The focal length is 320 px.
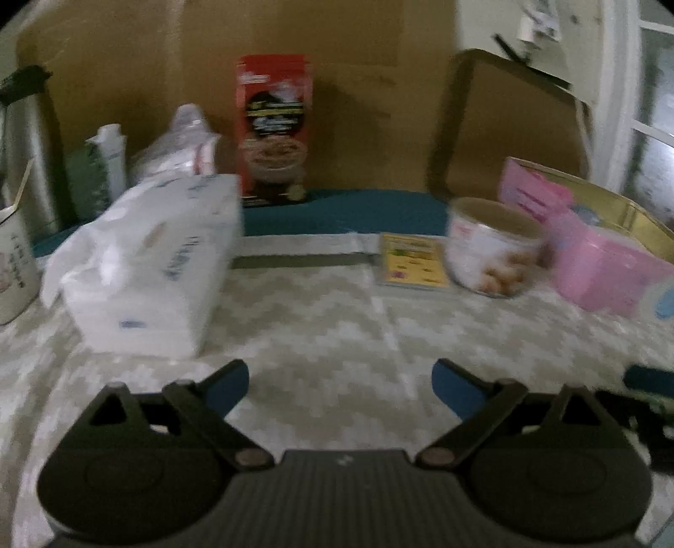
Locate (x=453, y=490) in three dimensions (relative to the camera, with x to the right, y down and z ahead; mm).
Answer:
(20, 36, 45)

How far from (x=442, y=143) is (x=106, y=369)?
1.641 ft

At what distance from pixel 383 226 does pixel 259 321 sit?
0.177m

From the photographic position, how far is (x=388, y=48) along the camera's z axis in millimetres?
345

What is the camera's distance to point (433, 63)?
0.364m

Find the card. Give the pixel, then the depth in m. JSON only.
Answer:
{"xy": [413, 261], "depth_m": 0.234}

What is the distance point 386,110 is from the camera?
40.3 cm

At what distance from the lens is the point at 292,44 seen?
325mm

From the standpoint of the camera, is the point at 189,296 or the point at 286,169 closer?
the point at 189,296

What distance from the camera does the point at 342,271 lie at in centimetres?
23.2

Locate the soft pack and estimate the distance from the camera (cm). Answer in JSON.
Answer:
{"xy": [155, 261], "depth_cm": 13.6}

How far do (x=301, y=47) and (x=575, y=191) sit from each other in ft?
1.554

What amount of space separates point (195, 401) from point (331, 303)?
0.132 m

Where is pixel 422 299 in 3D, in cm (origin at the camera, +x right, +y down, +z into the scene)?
(5.4, 0.9, 20.9)

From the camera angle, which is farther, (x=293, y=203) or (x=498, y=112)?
(x=498, y=112)

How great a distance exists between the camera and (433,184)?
1.549 feet

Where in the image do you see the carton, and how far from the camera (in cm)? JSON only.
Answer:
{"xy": [274, 126], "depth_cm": 30.2}

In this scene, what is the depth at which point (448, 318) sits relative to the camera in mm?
193

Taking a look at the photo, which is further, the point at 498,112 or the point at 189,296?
the point at 498,112

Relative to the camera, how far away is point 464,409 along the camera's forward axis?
0.102 meters

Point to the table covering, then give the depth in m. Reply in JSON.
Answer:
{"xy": [319, 320], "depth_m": 0.187}
